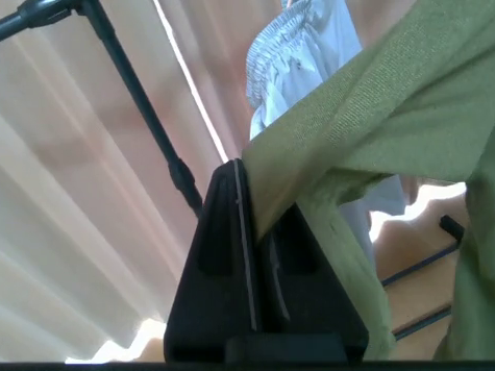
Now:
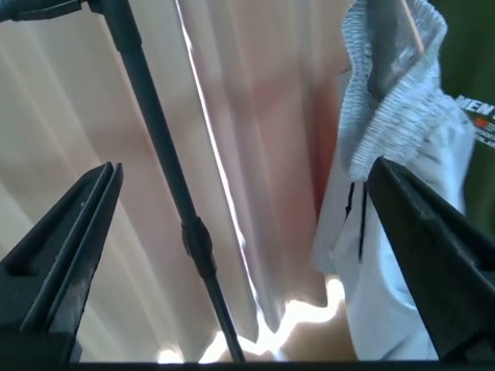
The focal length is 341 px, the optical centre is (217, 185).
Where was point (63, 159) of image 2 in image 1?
[81, 135]
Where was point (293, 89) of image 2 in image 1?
hidden
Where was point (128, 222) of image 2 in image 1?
[141, 183]
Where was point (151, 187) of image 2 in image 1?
[155, 151]
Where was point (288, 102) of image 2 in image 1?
hidden
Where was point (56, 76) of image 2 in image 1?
[66, 67]
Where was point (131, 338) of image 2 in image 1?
[159, 286]
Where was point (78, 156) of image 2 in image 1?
[92, 131]
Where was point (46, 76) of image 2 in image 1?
[58, 68]
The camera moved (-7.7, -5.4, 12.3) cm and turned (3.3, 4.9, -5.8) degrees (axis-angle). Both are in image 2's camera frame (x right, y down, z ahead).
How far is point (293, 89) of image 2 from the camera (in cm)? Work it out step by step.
In image 1: hidden, so can't triangulate
Estimated depth ~ 64.9 cm
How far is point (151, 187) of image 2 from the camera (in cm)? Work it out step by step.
In image 1: (155, 151)
Lens distortion: small
Without the rotation = (155, 151) rotated by (-3.3, -4.9, 5.8) degrees = (128, 163)
Disparity in y = 163 - 187 = -24 px
Pixels from centre = 163 - 185 = -22 px
Depth = (focal length * move down - pixels from centre * move ahead) / disparity = (341 * (-5.4) - (-22) * 12.3) / (-24) = (-1841.4 - (-270.6)) / (-24) = -1570.8 / (-24) = 65.5 cm
